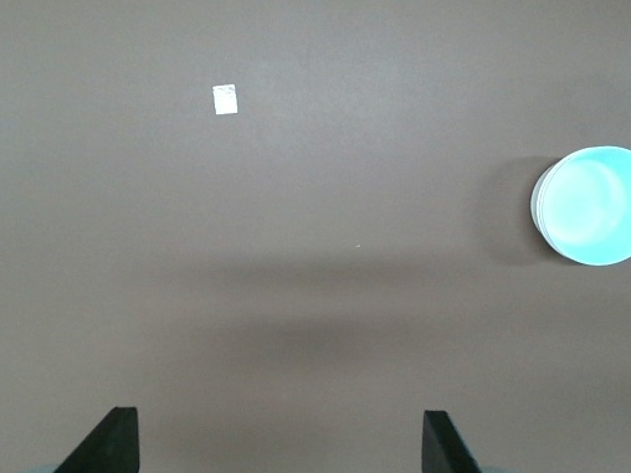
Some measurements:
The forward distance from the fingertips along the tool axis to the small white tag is 378 mm.
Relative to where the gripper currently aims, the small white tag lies 86 mm left and 182 mm up.
